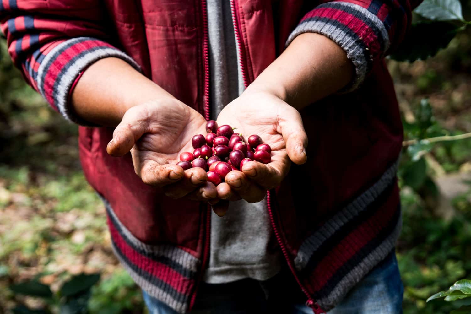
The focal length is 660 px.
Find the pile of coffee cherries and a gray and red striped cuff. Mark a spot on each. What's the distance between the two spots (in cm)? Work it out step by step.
Pile of coffee cherries: pixel (224, 152), depth ≈ 72.4 cm
Gray and red striped cuff: pixel (70, 70), depth ≈ 68.2 cm
Offset across the image ≈ 18.0 cm
Depth offset = 72.4 − 68.2 = 4.2 cm
Distance = √(offset across the image² + depth offset²) = √(18.0² + 4.2²) = 18.5 cm
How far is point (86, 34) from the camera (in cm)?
69.9
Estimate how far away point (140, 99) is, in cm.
65.4
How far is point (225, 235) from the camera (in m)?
0.73
